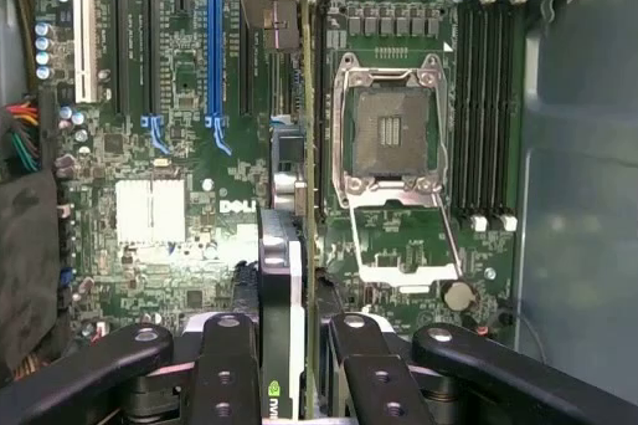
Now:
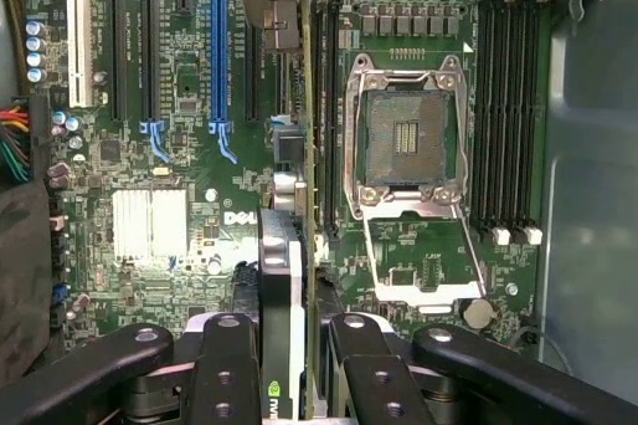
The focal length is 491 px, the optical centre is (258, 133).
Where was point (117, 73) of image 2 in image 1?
[120, 71]
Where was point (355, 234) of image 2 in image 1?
[342, 221]
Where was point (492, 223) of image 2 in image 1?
[470, 210]
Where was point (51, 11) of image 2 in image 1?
[58, 13]
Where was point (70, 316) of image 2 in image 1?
[75, 298]
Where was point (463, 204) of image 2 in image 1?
[444, 193]
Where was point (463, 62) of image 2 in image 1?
[443, 61]
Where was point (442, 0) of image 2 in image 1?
[423, 3]
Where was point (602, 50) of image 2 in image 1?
[570, 49]
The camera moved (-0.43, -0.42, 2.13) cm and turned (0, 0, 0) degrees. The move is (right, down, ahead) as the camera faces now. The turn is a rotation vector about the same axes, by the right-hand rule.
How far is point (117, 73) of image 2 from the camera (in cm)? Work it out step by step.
Same point in image 1: (120, 71)
Lens distortion: small
With the camera's turn undone = (120, 71) rotated by (0, 0, 0) degrees = (120, 71)
Shift in x = 120 - 117 = 3 px, too small to triangulate
Estimated depth ≈ 29.0 cm
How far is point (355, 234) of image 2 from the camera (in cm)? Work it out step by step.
Same point in image 1: (342, 221)
Lens distortion: small
With the camera's turn undone = (342, 221) rotated by (0, 0, 0) degrees = (342, 221)
Shift in x = 342 - 355 = -13 px
Pixels from centre = 342 - 258 = 84 px
Depth = (focal length × move right - pixels from centre × move ahead) / shift = (491 × (-0.43) - 84 × 2.13) / (-13) = (-211.13 - 178.92) / (-13) = -390.05 / (-13) = 30.0 cm
